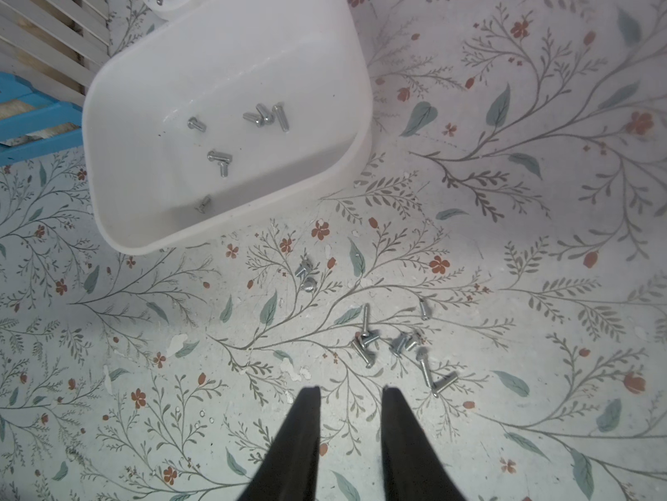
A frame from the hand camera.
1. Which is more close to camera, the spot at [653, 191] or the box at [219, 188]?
The spot at [653, 191], by the look of it.
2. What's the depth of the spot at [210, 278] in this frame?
The depth is 29.0 cm.
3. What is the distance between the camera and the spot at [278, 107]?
I'd estimate 26.2 cm.
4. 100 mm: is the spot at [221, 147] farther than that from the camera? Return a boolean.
True
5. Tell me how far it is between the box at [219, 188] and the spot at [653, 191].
About 35.2 cm, straight-line.
